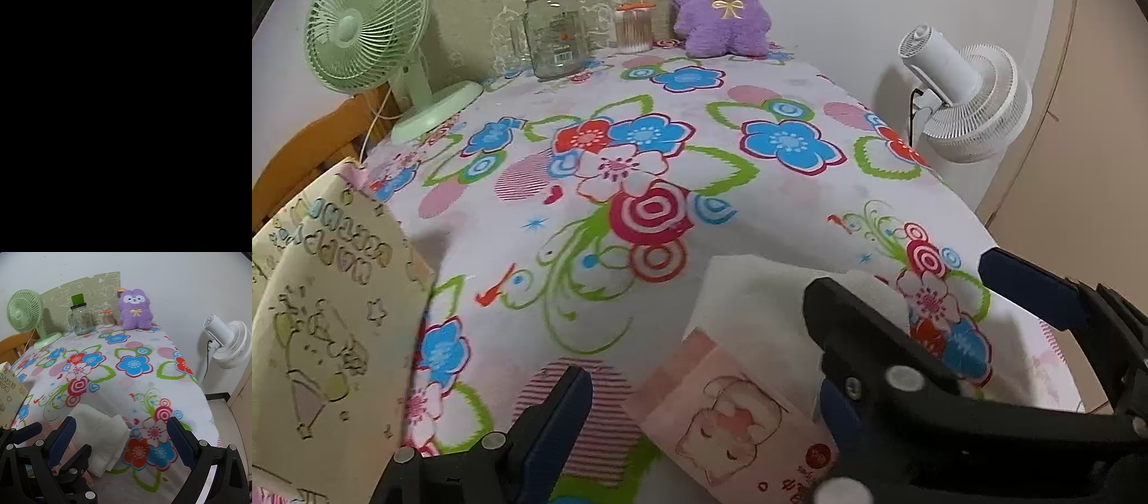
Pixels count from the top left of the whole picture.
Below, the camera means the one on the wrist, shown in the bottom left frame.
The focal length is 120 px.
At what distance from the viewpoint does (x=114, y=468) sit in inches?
4.30

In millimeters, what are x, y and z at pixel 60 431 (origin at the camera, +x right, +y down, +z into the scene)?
(-52, 43, 79)

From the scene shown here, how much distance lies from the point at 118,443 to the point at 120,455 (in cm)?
2.2

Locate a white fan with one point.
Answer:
(226, 343)

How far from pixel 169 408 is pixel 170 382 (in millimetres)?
59

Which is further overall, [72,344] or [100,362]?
[72,344]

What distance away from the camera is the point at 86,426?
13.7 cm

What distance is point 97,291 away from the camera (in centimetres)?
47.1

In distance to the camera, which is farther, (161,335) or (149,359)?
(161,335)

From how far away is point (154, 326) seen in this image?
1.581 feet

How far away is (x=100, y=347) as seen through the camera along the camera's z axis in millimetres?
347

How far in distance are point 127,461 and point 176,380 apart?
0.546ft

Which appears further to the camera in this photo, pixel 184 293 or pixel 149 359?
pixel 184 293

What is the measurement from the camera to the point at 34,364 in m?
0.331

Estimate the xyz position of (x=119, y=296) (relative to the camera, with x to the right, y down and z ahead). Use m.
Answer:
(-0.030, -0.404, 0.490)

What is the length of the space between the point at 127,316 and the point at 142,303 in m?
0.094

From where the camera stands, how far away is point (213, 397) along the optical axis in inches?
38.29

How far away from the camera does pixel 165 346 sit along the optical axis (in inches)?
12.80
